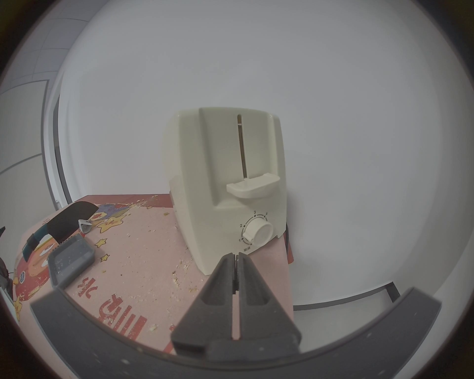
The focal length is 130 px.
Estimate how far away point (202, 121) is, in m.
0.089
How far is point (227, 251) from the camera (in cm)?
12.1
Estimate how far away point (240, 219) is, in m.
0.116
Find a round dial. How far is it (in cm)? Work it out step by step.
Location: (257, 231)
Endpoints: (250, 242), (266, 220)
Apparent span = √((266 − 250)² + (242 − 220)²) = 27 px
Physical span ≈ 2.7 cm
Depth = focal length × physical span ÷ apparent span = 130 × 2.7 ÷ 27 = 13.0 cm
